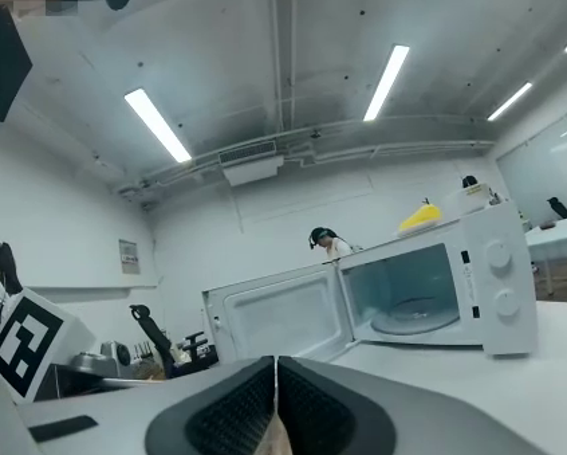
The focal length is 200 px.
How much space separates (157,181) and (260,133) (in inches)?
79.47

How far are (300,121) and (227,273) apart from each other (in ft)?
9.846

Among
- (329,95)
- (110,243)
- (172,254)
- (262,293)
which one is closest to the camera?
(262,293)

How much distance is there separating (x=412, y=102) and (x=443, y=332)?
4464 millimetres

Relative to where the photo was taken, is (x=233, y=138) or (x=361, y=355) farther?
(x=233, y=138)

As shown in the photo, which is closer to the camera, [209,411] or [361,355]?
[209,411]

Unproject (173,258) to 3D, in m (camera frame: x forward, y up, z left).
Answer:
(3.618, -0.548, 2.142)

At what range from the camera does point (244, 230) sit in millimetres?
3752

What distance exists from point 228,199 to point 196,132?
4.531 ft

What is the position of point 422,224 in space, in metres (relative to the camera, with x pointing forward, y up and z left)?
(0.397, 0.015, -0.301)

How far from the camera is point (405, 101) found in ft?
10.678

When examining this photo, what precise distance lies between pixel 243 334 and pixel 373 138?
4478 millimetres

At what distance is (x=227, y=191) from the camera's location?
4.000 m

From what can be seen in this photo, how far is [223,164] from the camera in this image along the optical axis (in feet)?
11.039

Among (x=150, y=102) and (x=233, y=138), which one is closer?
(x=150, y=102)

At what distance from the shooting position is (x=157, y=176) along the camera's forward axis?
330.8cm

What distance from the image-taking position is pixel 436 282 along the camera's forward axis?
53.9 cm

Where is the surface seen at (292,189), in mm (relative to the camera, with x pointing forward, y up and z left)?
(3981, 732, -183)

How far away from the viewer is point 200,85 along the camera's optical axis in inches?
91.24

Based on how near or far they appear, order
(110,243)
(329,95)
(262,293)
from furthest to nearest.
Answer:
(329,95) → (110,243) → (262,293)

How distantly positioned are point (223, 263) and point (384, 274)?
3.296m

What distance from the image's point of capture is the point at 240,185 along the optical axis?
13.212 ft

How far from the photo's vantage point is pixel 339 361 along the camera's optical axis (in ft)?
1.401
